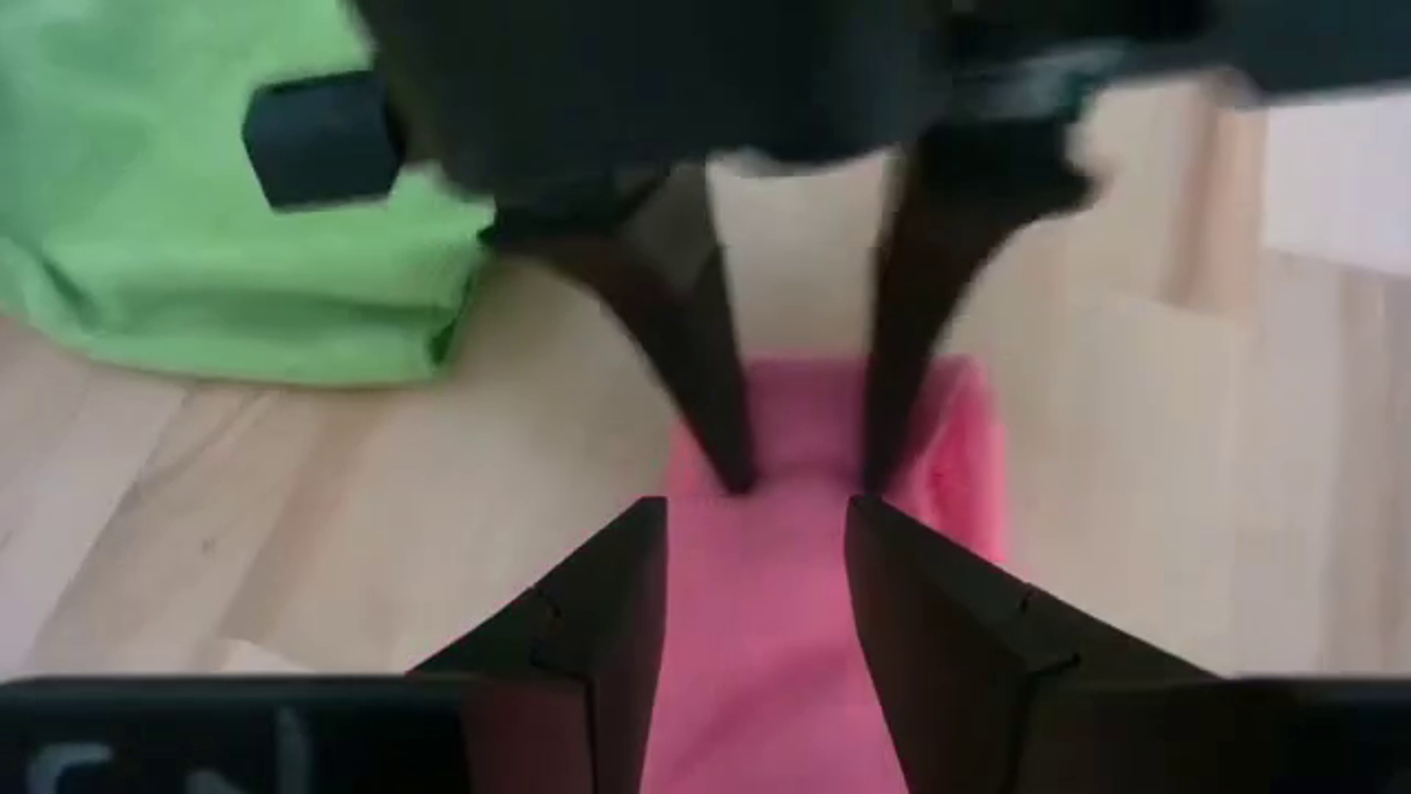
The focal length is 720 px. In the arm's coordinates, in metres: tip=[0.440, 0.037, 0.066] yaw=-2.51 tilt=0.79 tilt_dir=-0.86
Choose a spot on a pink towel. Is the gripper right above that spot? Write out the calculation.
Pink towel: pixel (827, 596)
Where the gripper would land: (770, 596)
Error right in the image ≈ 0.013 m
Error up in the image ≈ -0.001 m
Image right, in the arm's axes = (cos(yaw), sin(yaw)) = (cos(-2.51), sin(-2.51)) = (-0.807, -0.590)
Image up, in the arm's axes = (-sin(yaw), cos(yaw)) = (0.590, -0.807)
Move = error right · image right + error up · image up = 0.013 · (-0.807, -0.590) + (-0.001) · (0.590, -0.807) = (-0.011, -0.007) m
Target = tip + move = (0.440, 0.037) + (-0.011, -0.007) = (0.429, 0.030) m
Length of the move = √((-0.011)² + (-0.007)²) = 0.013 m
Lined up (within 0.02 m)? 0.013 < 0.02, so yes
